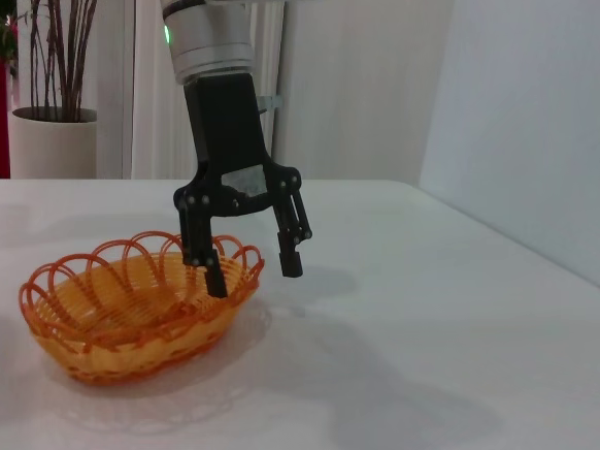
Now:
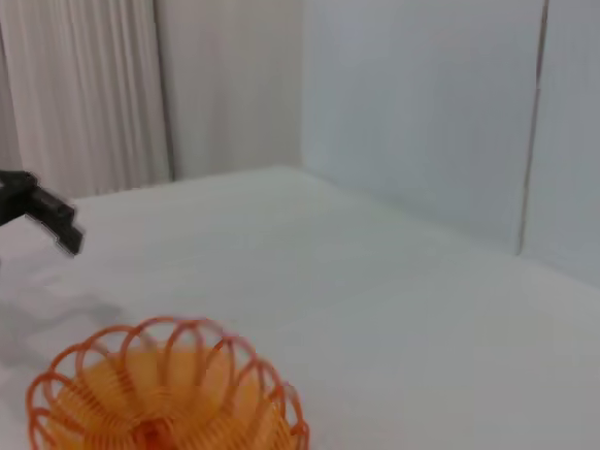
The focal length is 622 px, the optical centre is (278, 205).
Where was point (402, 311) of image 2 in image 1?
[528, 369]
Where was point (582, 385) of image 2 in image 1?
out of view
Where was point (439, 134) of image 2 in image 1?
[587, 183]
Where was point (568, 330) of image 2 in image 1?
out of view
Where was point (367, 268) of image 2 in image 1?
[486, 313]
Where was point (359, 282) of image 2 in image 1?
[477, 326]
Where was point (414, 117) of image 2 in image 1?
[560, 159]
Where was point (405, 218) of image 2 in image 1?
[530, 267]
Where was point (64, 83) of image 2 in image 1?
hidden
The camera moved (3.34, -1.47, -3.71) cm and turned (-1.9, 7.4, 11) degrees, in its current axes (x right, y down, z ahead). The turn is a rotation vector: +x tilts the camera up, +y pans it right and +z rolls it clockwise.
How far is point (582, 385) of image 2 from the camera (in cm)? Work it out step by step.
Same point in image 1: out of view, so can't triangulate
Estimated depth ≈ 38.7 cm
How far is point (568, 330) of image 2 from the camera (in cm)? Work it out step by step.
Same point in image 1: out of view, so can't triangulate
Estimated depth ≈ 45.0 cm
